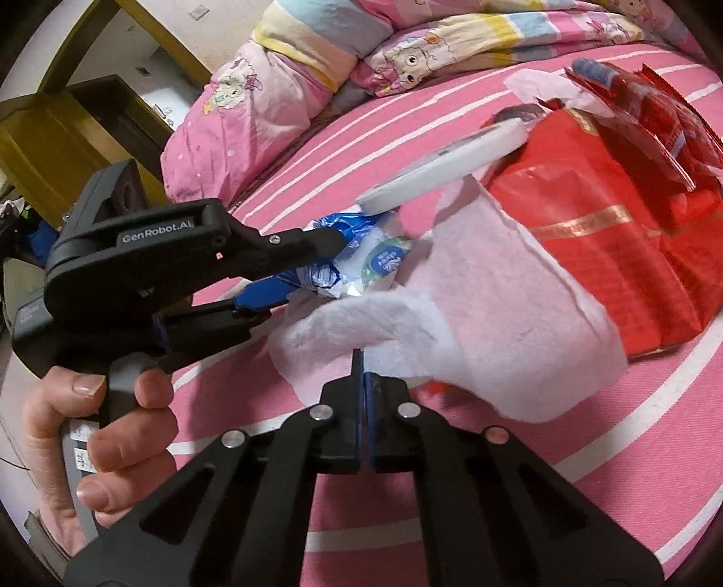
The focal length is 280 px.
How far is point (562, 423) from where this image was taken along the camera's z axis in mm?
77

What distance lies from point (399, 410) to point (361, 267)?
0.265 feet

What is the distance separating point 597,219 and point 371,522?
6.10 inches

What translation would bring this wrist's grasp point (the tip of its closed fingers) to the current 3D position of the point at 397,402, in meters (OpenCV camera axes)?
(0.011, 0.001, -0.040)

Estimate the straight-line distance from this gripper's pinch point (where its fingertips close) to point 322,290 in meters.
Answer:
0.048

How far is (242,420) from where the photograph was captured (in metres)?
0.161

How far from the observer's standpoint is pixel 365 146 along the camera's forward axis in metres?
0.263

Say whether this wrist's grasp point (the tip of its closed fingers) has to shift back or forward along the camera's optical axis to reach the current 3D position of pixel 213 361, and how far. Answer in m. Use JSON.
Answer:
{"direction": "forward", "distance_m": 0.084}

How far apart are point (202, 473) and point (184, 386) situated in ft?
0.731

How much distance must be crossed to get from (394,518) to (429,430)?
0.197 feet

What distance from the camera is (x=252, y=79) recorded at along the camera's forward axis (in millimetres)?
289

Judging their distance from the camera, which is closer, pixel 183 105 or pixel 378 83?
pixel 378 83

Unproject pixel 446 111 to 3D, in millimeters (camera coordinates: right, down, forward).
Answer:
(83, -177, 226)

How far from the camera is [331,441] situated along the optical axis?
0.072m

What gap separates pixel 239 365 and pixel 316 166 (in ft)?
0.763

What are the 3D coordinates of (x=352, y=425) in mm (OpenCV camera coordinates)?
(-3, 41, 78)

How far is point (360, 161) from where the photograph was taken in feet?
0.816

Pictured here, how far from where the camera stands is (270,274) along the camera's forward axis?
0.135 metres

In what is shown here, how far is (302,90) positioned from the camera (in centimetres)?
31.1

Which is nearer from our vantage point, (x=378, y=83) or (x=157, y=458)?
(x=157, y=458)

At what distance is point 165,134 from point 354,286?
273.6 centimetres

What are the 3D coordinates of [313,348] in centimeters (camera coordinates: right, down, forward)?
(-2.6, 3.1, 14.5)

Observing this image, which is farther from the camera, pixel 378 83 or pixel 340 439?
pixel 378 83

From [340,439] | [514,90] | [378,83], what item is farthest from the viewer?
[378,83]

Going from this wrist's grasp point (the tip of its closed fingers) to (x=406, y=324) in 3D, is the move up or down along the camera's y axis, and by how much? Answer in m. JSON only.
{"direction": "up", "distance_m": 0.022}

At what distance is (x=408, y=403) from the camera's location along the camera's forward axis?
8.3 centimetres

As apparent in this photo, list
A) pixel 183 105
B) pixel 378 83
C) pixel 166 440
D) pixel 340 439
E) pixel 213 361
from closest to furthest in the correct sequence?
pixel 340 439 < pixel 166 440 < pixel 213 361 < pixel 378 83 < pixel 183 105
